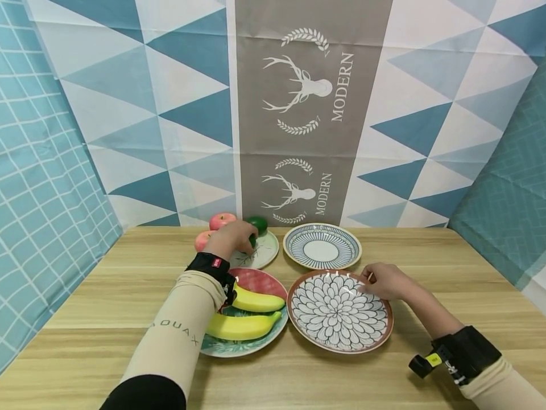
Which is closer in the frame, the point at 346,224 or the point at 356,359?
the point at 356,359

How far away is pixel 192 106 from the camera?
0.609m

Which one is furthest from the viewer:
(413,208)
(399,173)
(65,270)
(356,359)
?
(413,208)

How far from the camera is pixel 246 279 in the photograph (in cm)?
60.0

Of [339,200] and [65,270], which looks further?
[339,200]

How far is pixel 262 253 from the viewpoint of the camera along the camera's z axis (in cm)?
69.0

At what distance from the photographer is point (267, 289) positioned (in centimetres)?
57.2

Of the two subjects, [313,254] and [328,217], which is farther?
[328,217]

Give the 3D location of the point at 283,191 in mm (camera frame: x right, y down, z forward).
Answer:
(29, -41, 744)

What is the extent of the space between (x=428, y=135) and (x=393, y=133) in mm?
88

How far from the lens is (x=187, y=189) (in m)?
0.735

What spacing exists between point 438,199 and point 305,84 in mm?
527

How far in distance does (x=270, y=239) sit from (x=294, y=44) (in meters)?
0.519

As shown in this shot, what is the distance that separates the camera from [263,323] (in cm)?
47.3

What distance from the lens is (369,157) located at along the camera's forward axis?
676 millimetres

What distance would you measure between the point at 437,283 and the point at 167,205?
2.672 ft

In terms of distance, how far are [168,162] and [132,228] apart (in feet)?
0.877

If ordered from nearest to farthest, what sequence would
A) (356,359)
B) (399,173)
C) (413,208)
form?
(356,359)
(399,173)
(413,208)

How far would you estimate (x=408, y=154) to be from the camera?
66.5 centimetres

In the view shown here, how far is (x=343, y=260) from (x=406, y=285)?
219 mm

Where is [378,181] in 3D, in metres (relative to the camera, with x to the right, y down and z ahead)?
(0.293, -0.073, 0.722)

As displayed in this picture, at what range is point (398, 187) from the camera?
0.730 metres

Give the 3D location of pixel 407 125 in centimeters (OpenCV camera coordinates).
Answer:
(32.3, -21.2, 62.2)
